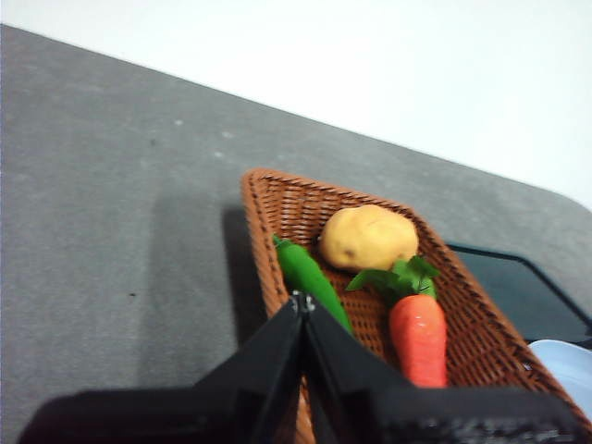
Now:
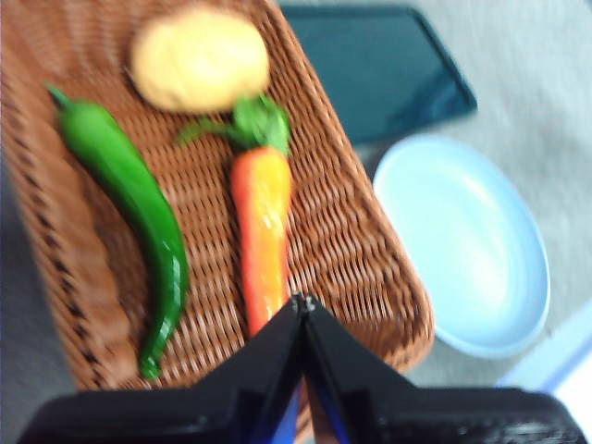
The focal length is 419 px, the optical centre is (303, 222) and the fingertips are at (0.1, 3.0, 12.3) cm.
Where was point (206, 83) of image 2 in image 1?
[376, 245]
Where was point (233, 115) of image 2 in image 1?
[393, 271]
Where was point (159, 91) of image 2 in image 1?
[341, 247]
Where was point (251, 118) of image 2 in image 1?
[407, 273]
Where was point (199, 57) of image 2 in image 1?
[374, 226]
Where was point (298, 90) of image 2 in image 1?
[441, 266]
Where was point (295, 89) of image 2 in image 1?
[439, 266]
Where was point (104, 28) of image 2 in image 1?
[305, 211]
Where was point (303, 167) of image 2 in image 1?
[451, 325]
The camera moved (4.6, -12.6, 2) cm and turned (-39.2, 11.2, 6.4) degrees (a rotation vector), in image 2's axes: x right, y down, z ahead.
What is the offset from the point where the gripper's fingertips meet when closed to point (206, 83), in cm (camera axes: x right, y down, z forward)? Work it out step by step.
In image 1: (376, 245)
Lens distortion: small
With the camera's turn undone = (376, 245) rotated by (39.2, -11.2, -6.4) degrees = (281, -87)
Disparity in y = -87 - 83 = -170 px
Pixels from centre = -87 - 222 = -309 px
Depth = (focal length * move down - pixels from centre * move ahead) / disparity = (419 * (-12.6) - (-309) * 2) / (-170) = (-5279.4 - (-618)) / (-170) = -4661.4 / (-170) = 27.4 cm
Right of the camera = (x - centre x) * depth / focal length = (206 - 303) * 27.4 / 419 = -6.3 cm
Down from the camera = (y - centre y) * depth / focal length = (83 - 222) * 27.4 / 419 = -9.1 cm
From the fingertips = (right, down, depth) - fingertips = (-6.3, -9.1, 27.4) - (0.1, 3.0, 12.3) = (-6.4, -12.1, 15.1) cm
If I closed now, would that point be between the fingertips? no
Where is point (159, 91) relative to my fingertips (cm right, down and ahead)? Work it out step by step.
In image 1: (341, 247)
Lens distortion: small
With the camera's turn undone = (341, 247) rotated by (39.2, -11.2, -6.4) degrees = (238, -81)
Disparity in y = -81 - 91 = -172 px
Pixels from centre = -81 - 222 = -303 px
Depth = (focal length * move down - pixels from centre * move ahead) / disparity = (419 * (-12.6) - (-303) * 2) / (-172) = (-5279.4 - (-606)) / (-172) = -4673.4 / (-172) = 27.2 cm
Right of the camera = (x - centre x) * depth / focal length = (159 - 303) * 27.2 / 419 = -9.3 cm
Down from the camera = (y - centre y) * depth / focal length = (91 - 222) * 27.2 / 419 = -8.5 cm
From the fingertips = (right, down, depth) - fingertips = (-9.3, -8.5, 27.2) - (0.1, 3.0, 12.3) = (-9.4, -11.5, 14.9) cm
If I closed now, would that point be between the fingertips? no
